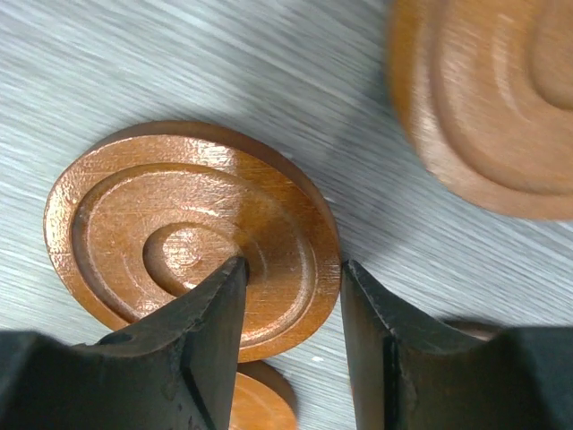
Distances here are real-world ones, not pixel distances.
The estimated distance from point 150,166 to point 391,74 is 79 mm.
The z-distance from the camera to point 391,74 is 101 mm.
The distance between the camera and point 133,91 comes out to 119 mm.
